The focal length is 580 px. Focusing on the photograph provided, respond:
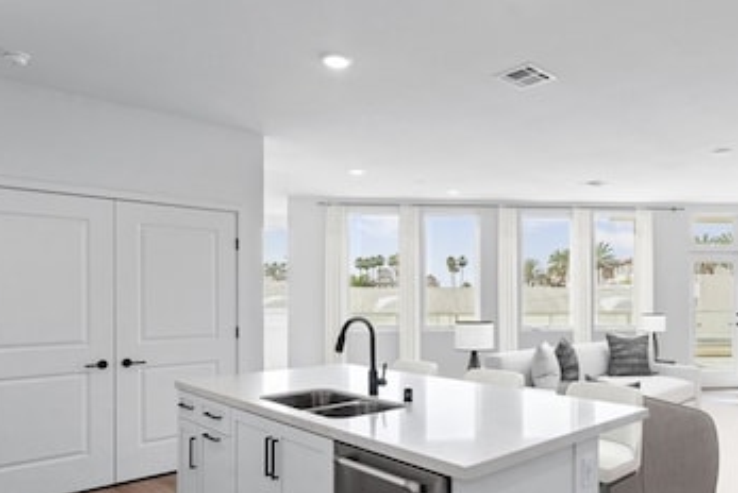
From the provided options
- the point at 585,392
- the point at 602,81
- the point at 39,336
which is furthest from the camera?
the point at 39,336

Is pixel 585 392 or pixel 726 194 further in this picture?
pixel 726 194

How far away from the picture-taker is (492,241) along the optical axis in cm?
790

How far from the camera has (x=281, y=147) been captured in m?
5.35

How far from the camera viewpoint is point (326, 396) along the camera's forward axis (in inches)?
116

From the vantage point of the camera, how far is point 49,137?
13.7 ft

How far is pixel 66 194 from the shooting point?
4.19 meters

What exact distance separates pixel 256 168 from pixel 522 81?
7.70 feet

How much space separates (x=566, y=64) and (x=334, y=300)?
16.8 ft

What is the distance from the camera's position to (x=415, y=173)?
6194 mm

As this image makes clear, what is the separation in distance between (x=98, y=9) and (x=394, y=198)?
5150 millimetres

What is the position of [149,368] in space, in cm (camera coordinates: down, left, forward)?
(90, 151, 440)

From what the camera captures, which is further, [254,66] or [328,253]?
[328,253]

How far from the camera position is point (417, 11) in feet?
8.90

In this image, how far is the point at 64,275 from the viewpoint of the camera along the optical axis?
4.14 metres

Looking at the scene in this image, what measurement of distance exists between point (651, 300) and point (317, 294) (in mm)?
4623

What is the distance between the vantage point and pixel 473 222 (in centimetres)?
798

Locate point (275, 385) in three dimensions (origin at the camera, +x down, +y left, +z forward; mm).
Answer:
(731, 458, 3071)

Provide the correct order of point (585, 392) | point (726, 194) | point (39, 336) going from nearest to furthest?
point (585, 392), point (39, 336), point (726, 194)

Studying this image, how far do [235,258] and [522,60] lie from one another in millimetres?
2732

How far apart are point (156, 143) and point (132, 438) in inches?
82.6

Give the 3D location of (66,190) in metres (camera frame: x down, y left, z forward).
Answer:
(-0.33, 1.89, 4.18)

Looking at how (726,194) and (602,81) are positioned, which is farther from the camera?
(726,194)
